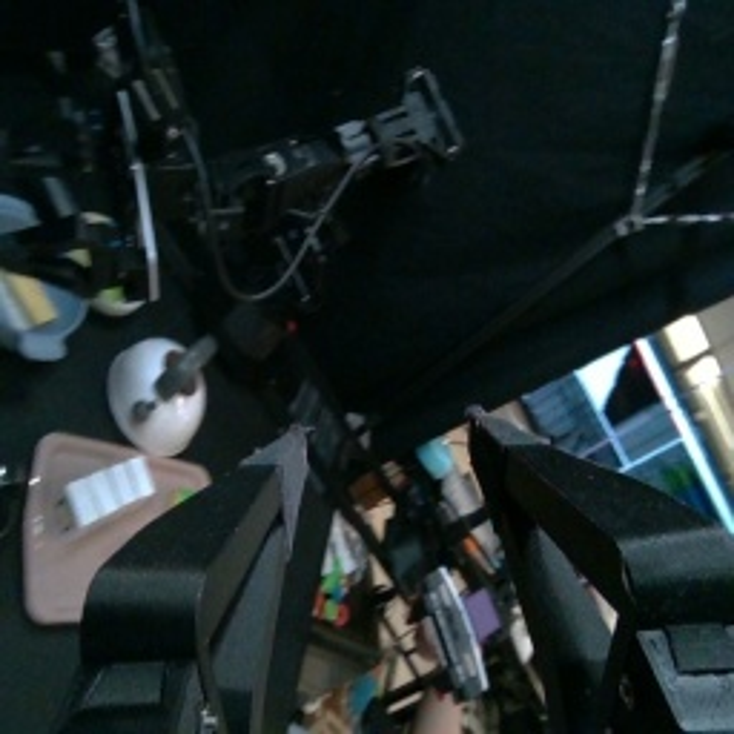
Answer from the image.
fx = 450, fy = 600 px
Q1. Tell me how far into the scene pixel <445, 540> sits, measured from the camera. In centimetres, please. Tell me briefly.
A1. I'd say 90.3 centimetres.

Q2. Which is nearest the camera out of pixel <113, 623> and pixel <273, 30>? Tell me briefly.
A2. That would be pixel <113, 623>.

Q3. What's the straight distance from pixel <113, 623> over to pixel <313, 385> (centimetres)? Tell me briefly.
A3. It comes to 86.8 centimetres.

